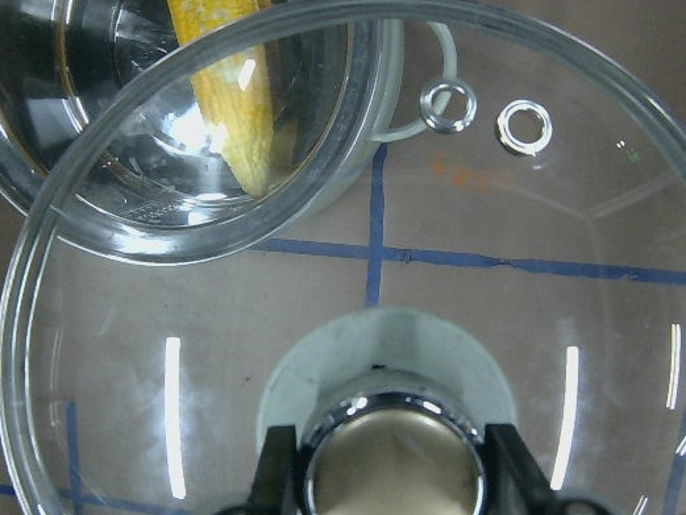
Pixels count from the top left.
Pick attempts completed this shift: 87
How far is the point at [676, 497] beyond the point at [515, 494] as seen from the camera in inches? Leave out the unit.
12.7

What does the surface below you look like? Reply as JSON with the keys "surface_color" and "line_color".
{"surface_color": "brownish grey", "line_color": "blue"}

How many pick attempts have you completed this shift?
87 pick attempts

what is distance of the point at [134, 368] to the camera
[inches] Leave out the unit.
19.3

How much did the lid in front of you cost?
I can't tell what the lid cost from a photo.

What's the straight distance from the metallic-beige knob located at [395, 482] over to the point at [651, 200] in inches? Leave out the unit.
13.7

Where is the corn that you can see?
The corn is inside the clear glass container.

If I'm looking through this camera, how far away is the metallic-beige knob located at [395, 482] in inches? Leave out the unit.
5.3

